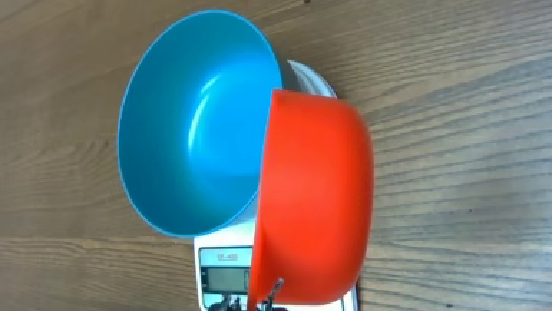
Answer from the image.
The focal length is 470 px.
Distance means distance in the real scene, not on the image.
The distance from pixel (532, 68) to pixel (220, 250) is 276mm.
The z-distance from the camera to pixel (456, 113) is 332mm.
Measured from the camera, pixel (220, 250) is 406mm away.
